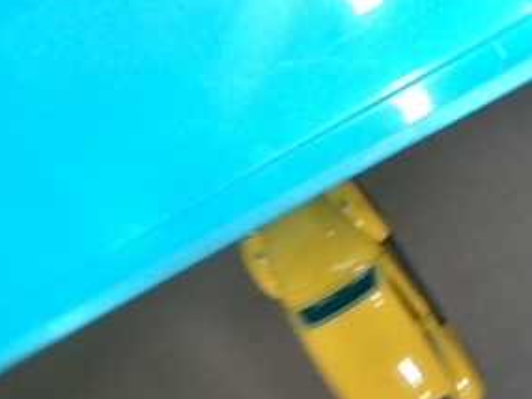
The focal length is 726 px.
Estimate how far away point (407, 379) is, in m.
0.24
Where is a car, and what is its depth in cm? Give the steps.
Pixel: (370, 344)
Opposite edges: (312, 363), (422, 289)
Size in pixels = √((422 - 312)² + (363 - 289)²) = 133 px
True size ≈ 4.6 cm
Depth = focal length · true size / size in pixels = 726 · 4.6 / 133 = 25.1 cm
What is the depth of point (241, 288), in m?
0.27
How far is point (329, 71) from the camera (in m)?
0.26
